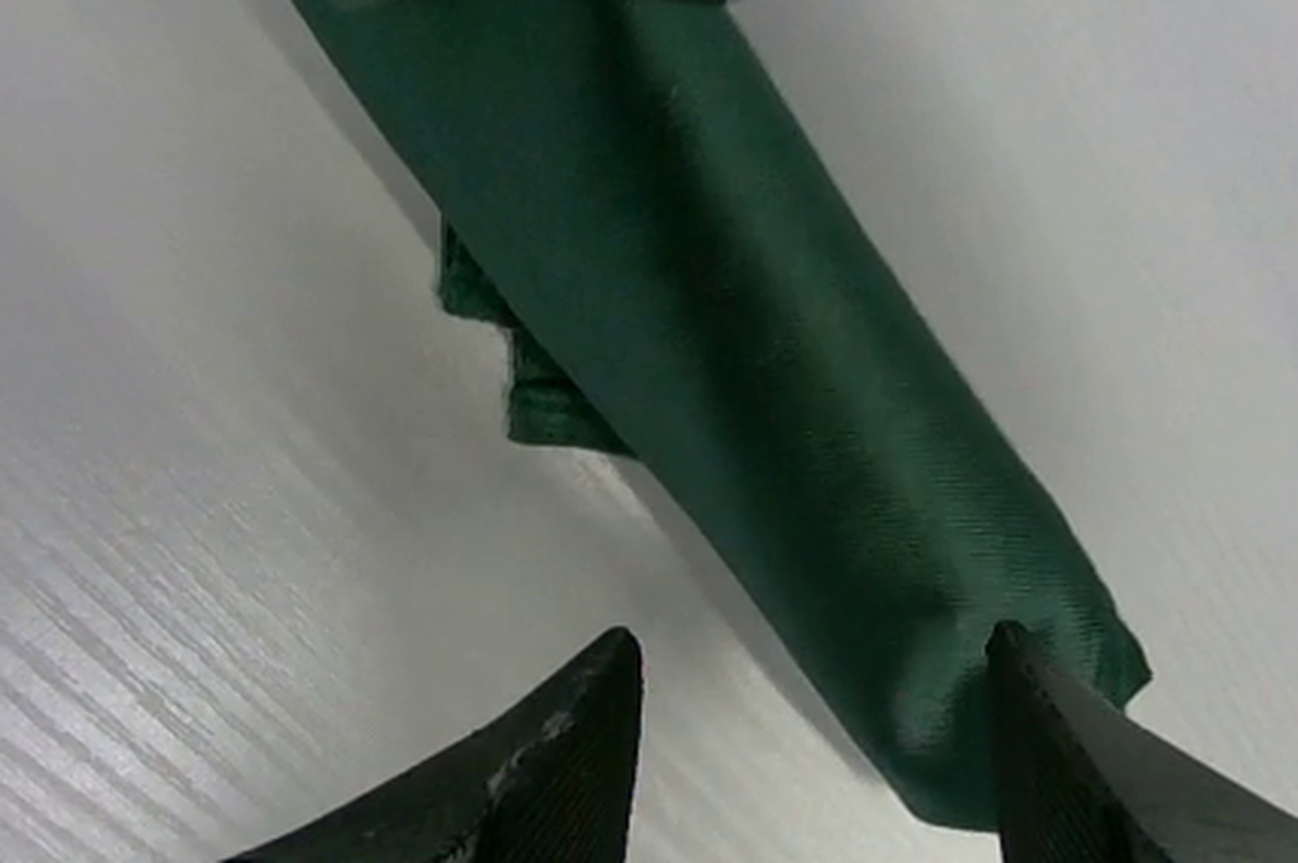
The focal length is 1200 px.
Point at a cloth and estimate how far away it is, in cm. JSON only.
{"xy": [688, 287], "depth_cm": 14.6}
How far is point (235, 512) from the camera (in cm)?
15.4
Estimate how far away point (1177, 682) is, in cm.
21.1
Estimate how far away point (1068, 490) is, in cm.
19.8
